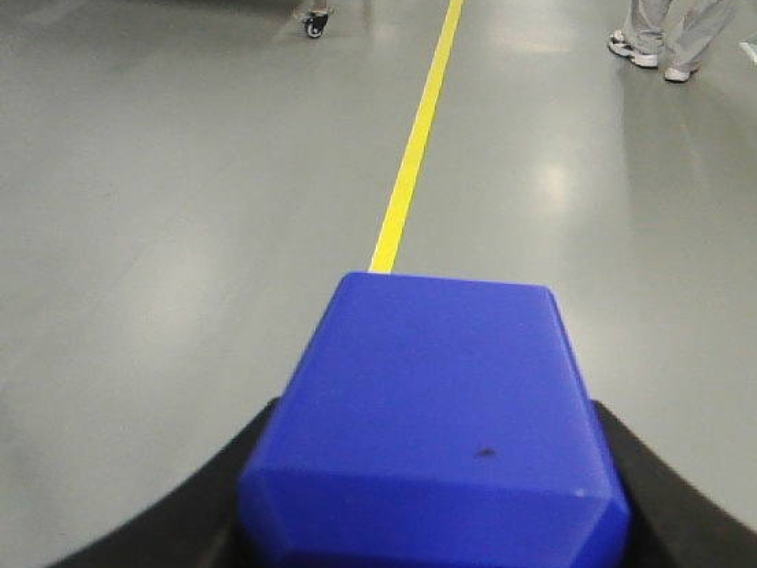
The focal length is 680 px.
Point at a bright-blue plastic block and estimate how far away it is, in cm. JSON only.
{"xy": [432, 386], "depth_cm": 9.9}
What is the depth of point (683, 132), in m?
2.285
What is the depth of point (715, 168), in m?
2.122
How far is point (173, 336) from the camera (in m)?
1.468
